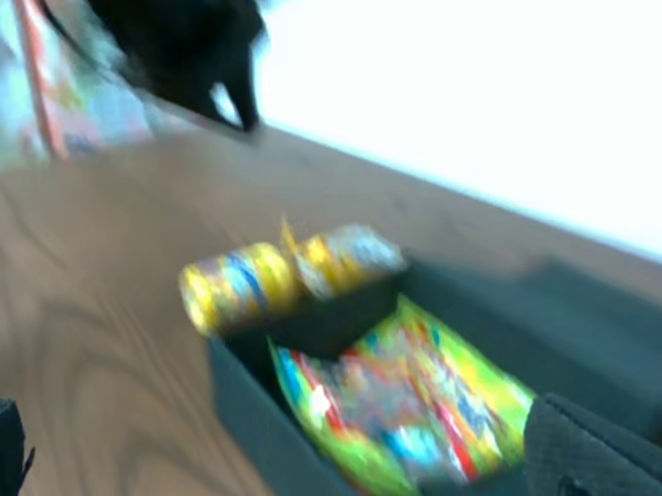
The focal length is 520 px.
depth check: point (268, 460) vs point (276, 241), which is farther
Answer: Point (276, 241)
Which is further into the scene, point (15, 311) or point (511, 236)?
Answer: Point (511, 236)
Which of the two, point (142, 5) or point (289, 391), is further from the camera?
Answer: Point (289, 391)
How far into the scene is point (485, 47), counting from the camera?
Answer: About 27.9 inches
